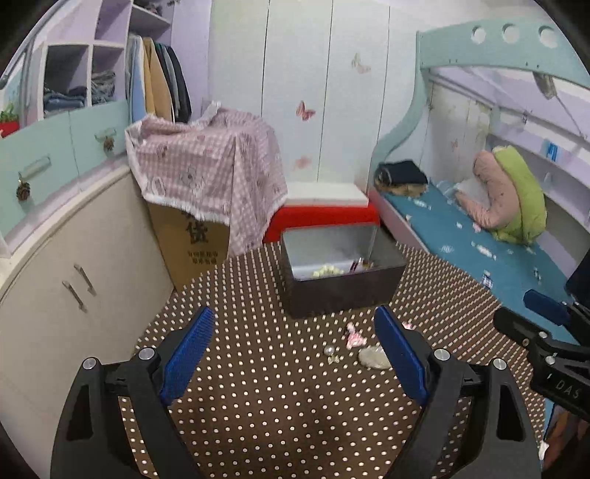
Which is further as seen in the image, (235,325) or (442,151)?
(442,151)

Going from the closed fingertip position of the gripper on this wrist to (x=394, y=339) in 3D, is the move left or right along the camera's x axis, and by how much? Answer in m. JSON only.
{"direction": "right", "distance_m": 0.042}

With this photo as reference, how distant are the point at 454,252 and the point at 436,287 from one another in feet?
2.487

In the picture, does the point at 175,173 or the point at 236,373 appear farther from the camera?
the point at 175,173

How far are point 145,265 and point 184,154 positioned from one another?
1.650 ft

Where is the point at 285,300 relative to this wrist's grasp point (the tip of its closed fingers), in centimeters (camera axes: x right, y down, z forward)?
(-1.3, 3.6, 16.4)

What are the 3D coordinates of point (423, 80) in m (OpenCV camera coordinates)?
(0.905, -1.180, 1.100)

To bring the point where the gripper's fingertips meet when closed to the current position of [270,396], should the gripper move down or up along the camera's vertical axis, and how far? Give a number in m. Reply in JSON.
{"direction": "down", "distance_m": 0.112}

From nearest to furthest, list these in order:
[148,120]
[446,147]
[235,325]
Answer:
[235,325] → [148,120] → [446,147]

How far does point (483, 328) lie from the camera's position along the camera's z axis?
238 millimetres

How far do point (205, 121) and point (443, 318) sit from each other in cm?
139.5

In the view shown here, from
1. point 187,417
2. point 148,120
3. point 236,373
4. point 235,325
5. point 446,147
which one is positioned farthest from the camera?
point 446,147

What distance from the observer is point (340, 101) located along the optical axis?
125.9 centimetres

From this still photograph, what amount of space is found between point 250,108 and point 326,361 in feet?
4.846

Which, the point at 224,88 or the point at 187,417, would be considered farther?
the point at 224,88

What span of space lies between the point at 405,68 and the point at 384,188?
36.74 inches

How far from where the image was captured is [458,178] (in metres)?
1.561

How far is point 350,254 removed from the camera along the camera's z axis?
35.1 cm

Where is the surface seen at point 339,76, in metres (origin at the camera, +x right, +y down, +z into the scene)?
(0.280, -1.098, 1.154)

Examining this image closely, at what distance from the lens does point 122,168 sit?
0.680 meters

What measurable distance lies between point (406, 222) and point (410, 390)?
120.9cm

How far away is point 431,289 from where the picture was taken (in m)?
0.309

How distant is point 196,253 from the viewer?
3.205ft

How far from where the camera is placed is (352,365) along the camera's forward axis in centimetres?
21.8

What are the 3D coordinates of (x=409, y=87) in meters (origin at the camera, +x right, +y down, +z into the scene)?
(0.796, -1.123, 1.167)

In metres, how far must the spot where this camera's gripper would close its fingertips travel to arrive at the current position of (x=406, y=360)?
0.073

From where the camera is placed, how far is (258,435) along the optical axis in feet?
0.500
